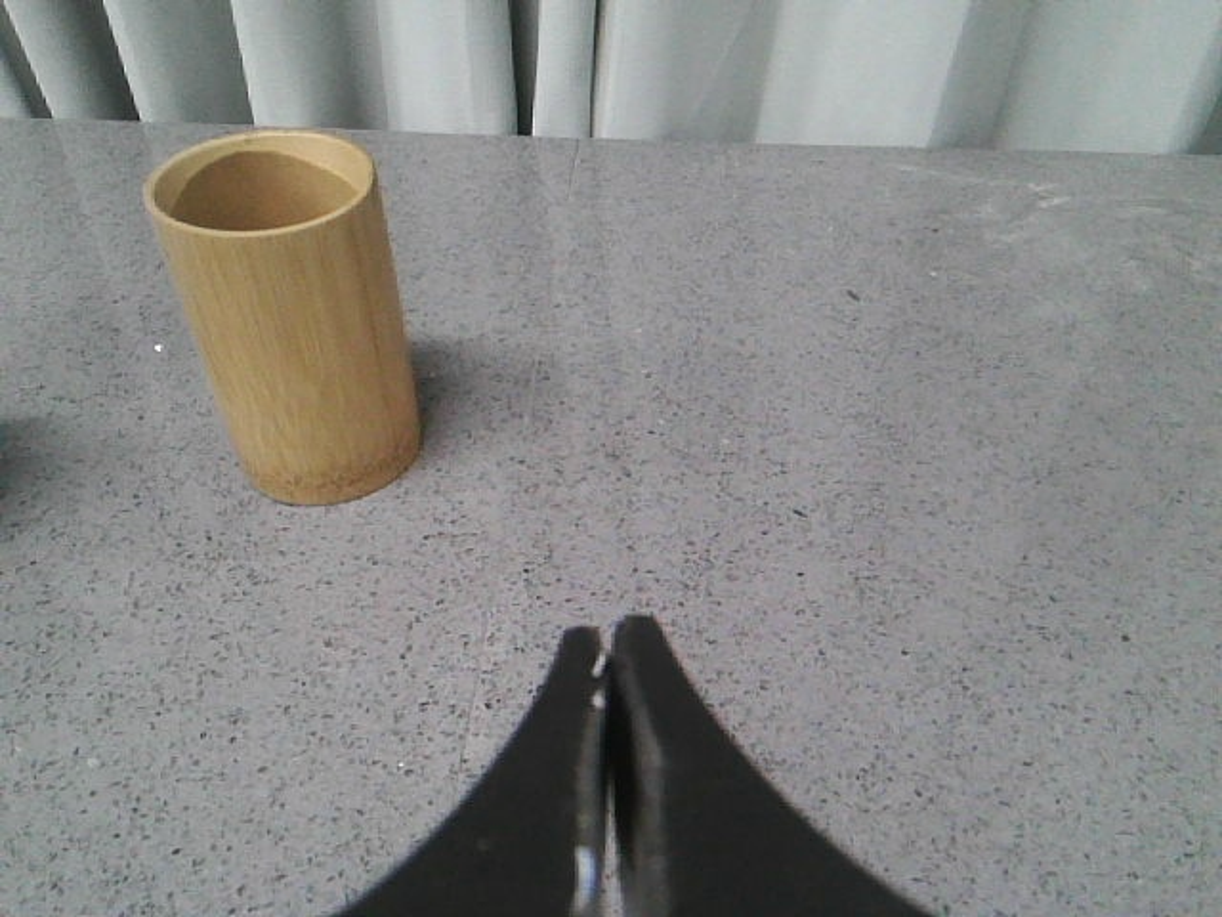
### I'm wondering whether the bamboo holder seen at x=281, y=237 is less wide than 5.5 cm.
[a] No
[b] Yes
a

